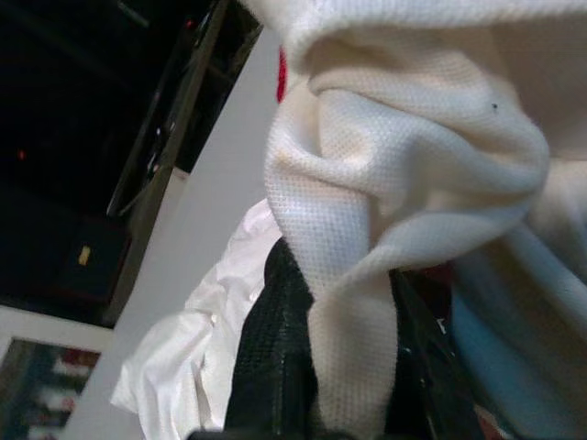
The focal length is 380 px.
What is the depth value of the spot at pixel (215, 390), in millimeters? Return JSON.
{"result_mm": 298}
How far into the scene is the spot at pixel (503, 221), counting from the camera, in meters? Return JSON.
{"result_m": 0.064}
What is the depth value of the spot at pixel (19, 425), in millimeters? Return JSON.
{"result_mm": 951}
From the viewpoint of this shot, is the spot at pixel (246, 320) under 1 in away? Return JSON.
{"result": false}
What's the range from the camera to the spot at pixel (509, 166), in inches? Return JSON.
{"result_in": 2.4}
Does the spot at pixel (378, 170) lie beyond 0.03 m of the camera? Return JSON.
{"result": true}
